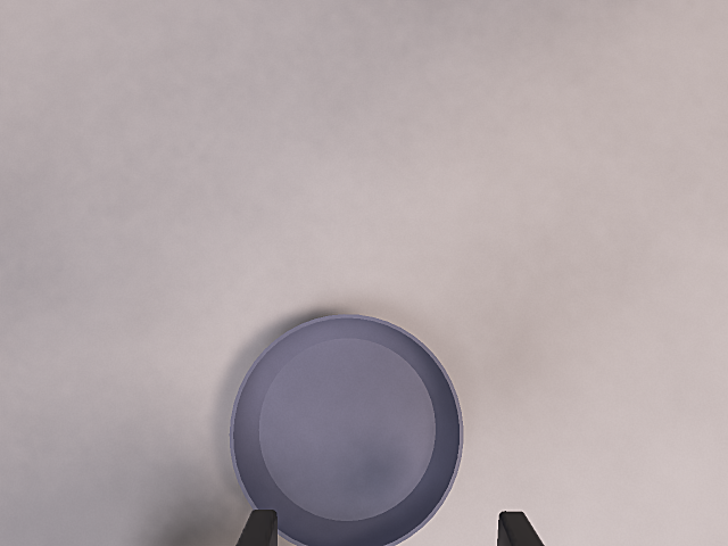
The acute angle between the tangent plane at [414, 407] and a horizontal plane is 0 degrees.
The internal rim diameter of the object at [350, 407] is 4 inches.
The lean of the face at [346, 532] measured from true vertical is 36 degrees.
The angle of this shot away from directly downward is 10 degrees.
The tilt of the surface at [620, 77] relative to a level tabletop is 0 degrees.
